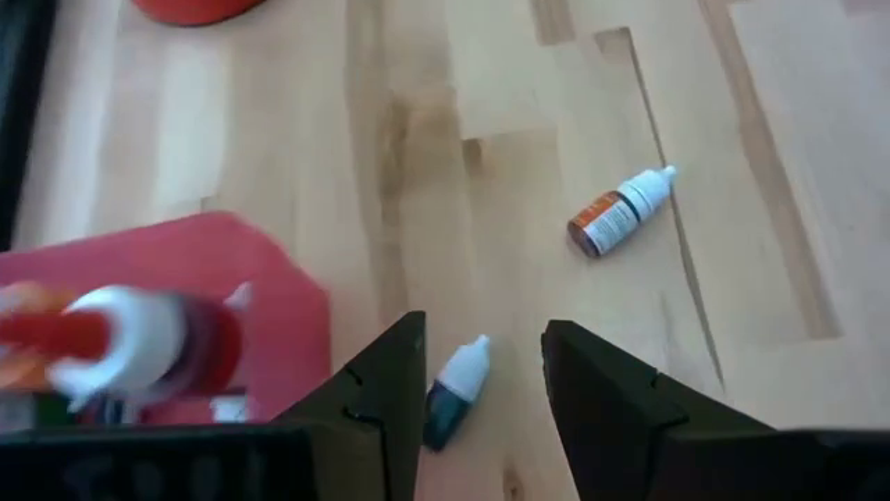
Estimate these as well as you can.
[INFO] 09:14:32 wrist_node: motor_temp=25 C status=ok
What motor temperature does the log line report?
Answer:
The log line reports a motor temperature of 25 C.
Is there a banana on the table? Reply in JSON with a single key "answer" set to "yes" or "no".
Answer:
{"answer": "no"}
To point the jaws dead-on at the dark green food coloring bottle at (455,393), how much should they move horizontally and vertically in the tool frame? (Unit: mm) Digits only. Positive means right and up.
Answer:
-8, -57
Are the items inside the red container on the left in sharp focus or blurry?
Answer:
They are blurry.
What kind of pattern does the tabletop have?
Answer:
It has a wood grain pattern made of light and darker brown strips.
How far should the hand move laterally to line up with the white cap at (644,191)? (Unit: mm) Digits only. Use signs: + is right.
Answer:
67
